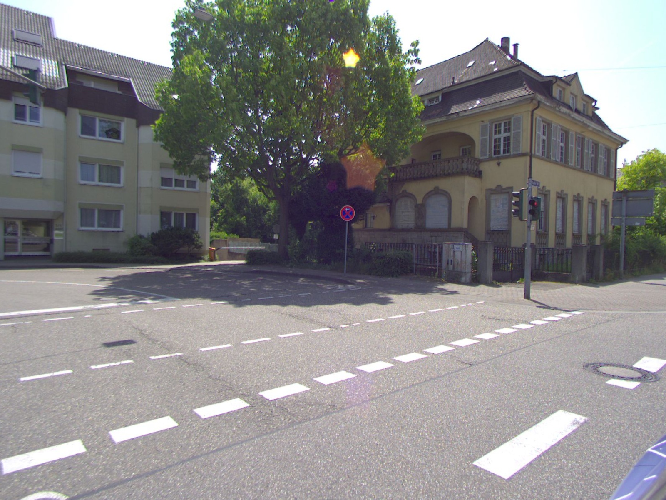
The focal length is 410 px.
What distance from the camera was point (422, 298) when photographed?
1175 centimetres

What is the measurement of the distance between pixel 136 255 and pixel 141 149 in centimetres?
699

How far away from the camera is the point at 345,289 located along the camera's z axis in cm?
1385

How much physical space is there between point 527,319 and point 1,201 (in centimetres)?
2538

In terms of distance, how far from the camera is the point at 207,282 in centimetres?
1551

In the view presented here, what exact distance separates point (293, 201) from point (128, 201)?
11.4 m

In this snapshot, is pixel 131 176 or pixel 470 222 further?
pixel 131 176

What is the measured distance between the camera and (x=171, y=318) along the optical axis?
8508mm

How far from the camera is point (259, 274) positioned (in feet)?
60.8

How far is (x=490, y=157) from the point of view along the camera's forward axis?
23.0 m

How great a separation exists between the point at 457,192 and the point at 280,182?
10.1 m

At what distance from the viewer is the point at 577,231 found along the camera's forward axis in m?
25.8

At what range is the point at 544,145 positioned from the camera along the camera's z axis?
2279cm

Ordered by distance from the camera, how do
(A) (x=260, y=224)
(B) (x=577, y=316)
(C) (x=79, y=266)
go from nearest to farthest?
(B) (x=577, y=316), (C) (x=79, y=266), (A) (x=260, y=224)

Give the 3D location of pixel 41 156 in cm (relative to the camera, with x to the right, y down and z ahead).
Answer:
(-1613, -499, 2262)

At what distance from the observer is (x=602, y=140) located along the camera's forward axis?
90.6 ft

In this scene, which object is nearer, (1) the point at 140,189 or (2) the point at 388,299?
(2) the point at 388,299

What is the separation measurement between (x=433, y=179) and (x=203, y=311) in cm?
1800

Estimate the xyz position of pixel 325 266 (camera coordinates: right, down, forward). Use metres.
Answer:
(-0.37, 0.76, 20.05)

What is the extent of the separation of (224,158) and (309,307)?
10.2m

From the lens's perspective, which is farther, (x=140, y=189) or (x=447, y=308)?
(x=140, y=189)

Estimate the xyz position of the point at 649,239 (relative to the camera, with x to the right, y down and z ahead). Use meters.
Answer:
(18.09, -0.56, 23.79)

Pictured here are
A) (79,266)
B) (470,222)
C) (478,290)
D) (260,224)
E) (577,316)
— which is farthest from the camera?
(260,224)
